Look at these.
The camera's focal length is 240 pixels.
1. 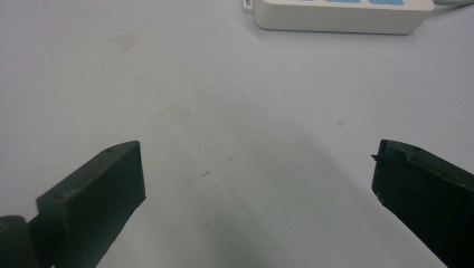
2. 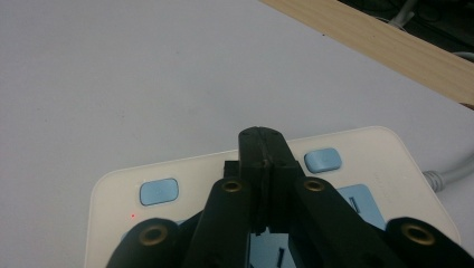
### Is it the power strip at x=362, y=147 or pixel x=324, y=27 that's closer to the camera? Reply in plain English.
Should be the power strip at x=362, y=147.

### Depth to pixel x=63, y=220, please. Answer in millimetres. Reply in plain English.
The camera is 136mm from pixel x=63, y=220.

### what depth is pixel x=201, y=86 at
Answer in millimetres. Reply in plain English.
Approximately 191mm.

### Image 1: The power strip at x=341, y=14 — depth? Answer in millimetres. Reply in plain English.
The camera is 217mm from the power strip at x=341, y=14.

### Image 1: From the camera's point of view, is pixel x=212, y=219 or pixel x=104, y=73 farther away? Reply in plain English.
Pixel x=104, y=73 is the more distant one.

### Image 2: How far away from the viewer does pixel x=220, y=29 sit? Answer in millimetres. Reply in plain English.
Depth: 228mm.

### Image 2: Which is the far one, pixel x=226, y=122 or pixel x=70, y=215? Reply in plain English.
Pixel x=226, y=122 is farther.

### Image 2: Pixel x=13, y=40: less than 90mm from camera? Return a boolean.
false

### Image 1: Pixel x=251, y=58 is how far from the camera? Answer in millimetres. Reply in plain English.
Its depth is about 212mm.

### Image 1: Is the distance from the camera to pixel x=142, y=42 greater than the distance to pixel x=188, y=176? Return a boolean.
true

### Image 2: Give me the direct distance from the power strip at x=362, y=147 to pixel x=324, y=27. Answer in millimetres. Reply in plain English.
Around 184mm.

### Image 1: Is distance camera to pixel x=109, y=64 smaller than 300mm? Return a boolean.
true

